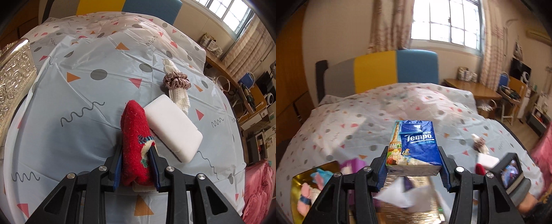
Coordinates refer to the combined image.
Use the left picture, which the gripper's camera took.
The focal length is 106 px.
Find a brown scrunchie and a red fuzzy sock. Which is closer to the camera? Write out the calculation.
Brown scrunchie: pixel (176, 81), depth ~ 16.6 cm
Red fuzzy sock: pixel (135, 142), depth ~ 10.0 cm
Compare the depths: 10.0 < 16.6
Closer to the camera: red fuzzy sock
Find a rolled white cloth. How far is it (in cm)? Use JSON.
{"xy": [179, 98], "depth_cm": 17.0}
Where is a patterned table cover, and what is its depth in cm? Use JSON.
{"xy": [77, 138], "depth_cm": 11.5}
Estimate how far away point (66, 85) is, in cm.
14.4
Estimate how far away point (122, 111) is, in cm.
15.0
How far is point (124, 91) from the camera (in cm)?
16.8
